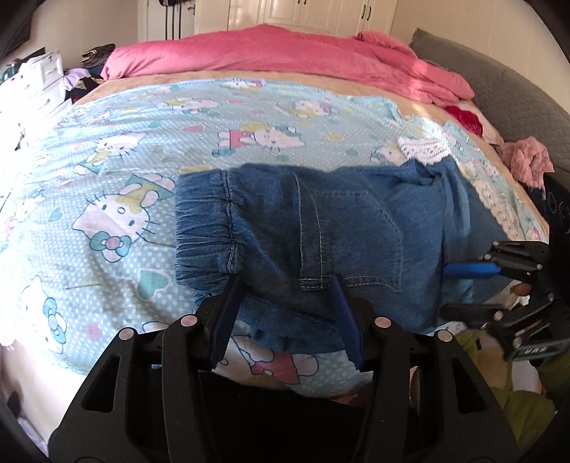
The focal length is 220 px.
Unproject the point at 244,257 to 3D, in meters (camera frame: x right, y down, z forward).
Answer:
(-0.021, 0.016, 0.117)

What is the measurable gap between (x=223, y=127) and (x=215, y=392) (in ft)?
1.062

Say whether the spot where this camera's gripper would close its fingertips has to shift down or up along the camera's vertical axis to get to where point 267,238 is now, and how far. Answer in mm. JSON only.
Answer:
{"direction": "up", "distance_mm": 28}

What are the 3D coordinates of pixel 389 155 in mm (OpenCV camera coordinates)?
(169, -116, 313)

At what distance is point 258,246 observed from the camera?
12.0 centimetres

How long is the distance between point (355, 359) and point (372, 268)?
0.090m

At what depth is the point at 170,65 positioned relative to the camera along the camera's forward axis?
0.514 m

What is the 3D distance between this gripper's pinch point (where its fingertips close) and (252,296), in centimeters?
2.4

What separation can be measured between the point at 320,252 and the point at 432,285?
4.87 inches

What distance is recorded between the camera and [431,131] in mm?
457

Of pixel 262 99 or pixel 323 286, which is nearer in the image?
pixel 323 286

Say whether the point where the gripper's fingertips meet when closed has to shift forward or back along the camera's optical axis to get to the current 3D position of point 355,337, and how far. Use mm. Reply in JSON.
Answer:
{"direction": "back", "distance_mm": 60}

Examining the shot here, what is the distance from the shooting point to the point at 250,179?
0.476 ft

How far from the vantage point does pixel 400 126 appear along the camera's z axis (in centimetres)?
43.1

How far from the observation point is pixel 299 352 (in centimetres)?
12.5

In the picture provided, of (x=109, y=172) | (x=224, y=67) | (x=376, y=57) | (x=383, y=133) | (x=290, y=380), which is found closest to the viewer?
(x=290, y=380)

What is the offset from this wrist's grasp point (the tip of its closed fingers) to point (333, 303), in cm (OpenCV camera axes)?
(2.6, 0.5, -2.2)

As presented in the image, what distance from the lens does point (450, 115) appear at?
83.1 centimetres

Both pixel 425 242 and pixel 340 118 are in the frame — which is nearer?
pixel 425 242

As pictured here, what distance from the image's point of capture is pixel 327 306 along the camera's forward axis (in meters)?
0.118

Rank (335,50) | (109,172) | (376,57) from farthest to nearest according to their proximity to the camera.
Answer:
(376,57), (335,50), (109,172)

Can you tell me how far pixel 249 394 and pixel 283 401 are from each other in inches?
0.94

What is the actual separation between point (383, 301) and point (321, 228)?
70mm

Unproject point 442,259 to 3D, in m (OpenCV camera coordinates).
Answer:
(0.161, 0.033, 0.180)

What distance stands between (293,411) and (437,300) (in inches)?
6.01

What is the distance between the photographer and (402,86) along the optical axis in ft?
2.510

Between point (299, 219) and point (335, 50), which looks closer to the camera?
point (299, 219)
